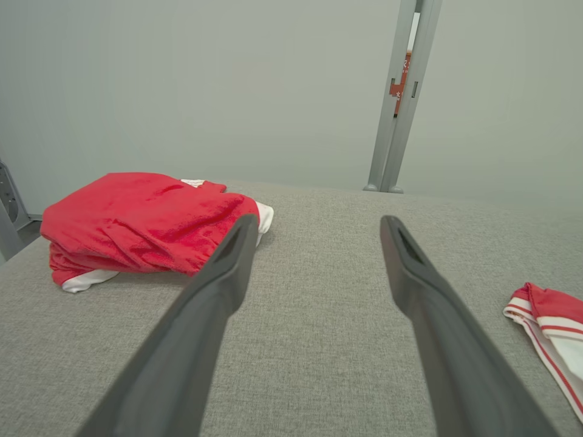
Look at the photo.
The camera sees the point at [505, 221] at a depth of 38.2 cm.
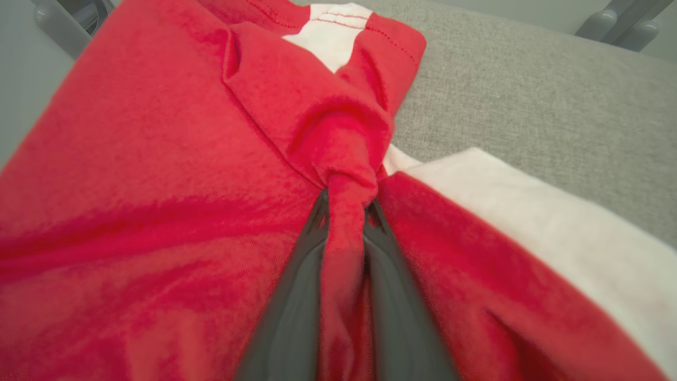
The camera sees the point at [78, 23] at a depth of 37.9 cm.
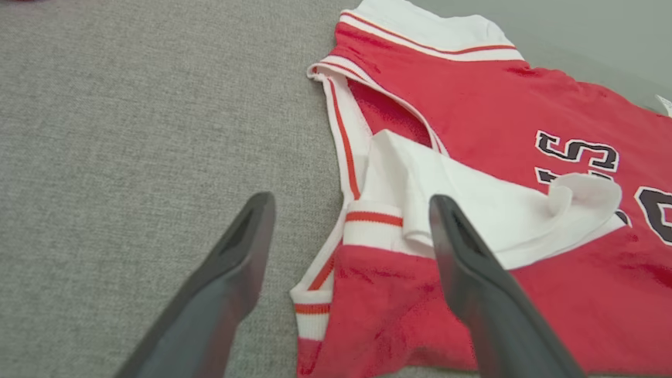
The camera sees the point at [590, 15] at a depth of 75.7 cm.
